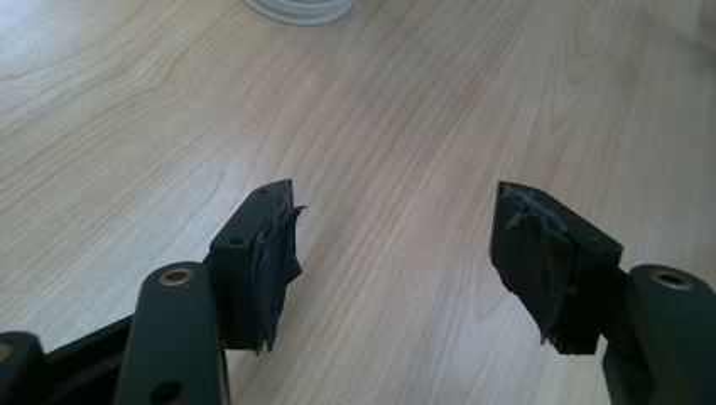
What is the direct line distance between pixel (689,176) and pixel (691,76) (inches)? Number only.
3.9

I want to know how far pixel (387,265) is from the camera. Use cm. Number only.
16.0

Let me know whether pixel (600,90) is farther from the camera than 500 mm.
No.

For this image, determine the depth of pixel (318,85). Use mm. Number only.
185

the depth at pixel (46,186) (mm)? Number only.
136

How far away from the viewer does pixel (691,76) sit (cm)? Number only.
28.0

